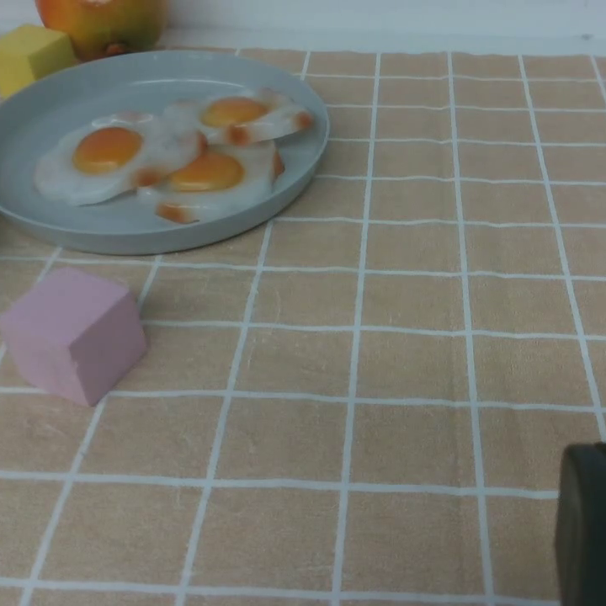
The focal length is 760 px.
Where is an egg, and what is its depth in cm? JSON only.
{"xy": [116, 154], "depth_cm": 39.8}
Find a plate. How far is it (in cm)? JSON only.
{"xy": [128, 82], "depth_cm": 47.2}
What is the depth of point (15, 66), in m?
0.450
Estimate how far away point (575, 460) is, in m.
0.105
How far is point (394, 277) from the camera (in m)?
0.349
